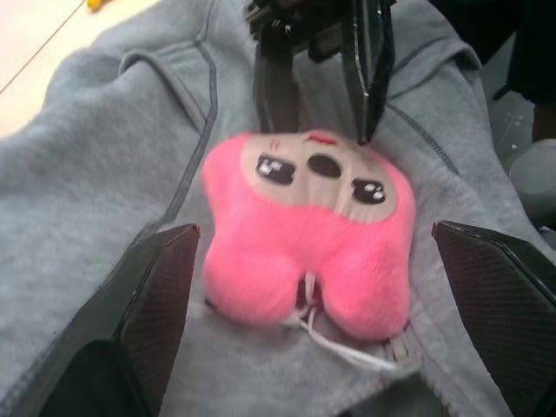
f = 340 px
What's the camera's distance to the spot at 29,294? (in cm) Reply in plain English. About 10.5 cm.
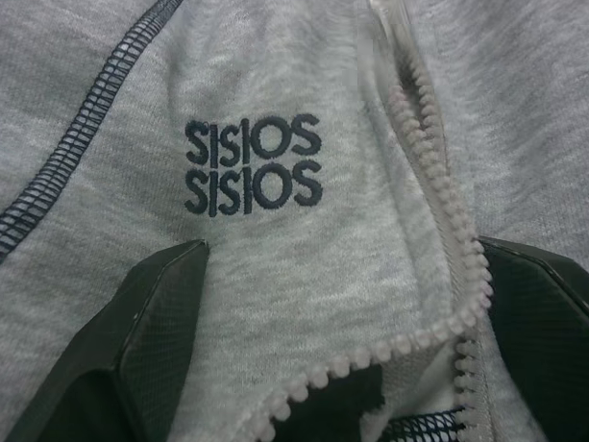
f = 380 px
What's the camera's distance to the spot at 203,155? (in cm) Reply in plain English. About 10.3 cm.
